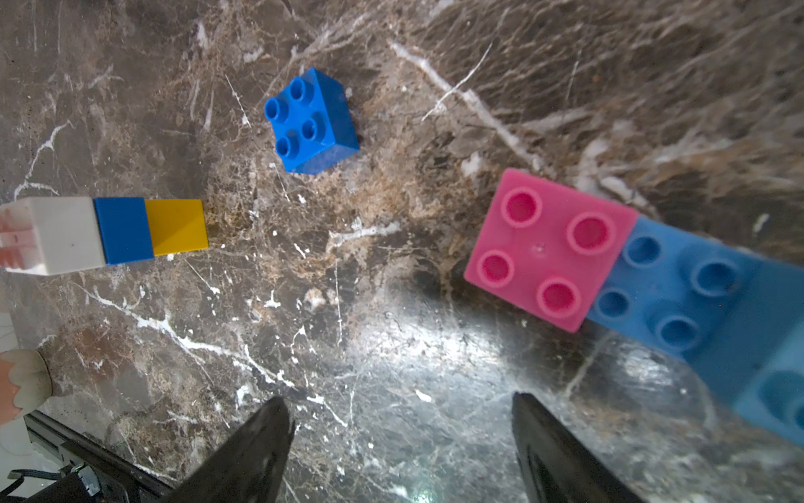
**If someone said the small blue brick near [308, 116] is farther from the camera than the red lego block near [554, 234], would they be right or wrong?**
right

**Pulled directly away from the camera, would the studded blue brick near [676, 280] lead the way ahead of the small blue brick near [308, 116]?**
no

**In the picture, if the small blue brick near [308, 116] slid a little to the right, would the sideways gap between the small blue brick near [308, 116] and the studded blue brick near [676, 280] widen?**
no

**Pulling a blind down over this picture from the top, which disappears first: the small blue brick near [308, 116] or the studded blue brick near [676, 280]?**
the small blue brick

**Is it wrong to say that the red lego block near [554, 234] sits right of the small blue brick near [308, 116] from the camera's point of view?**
no

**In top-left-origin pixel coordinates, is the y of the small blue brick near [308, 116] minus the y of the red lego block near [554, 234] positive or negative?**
negative

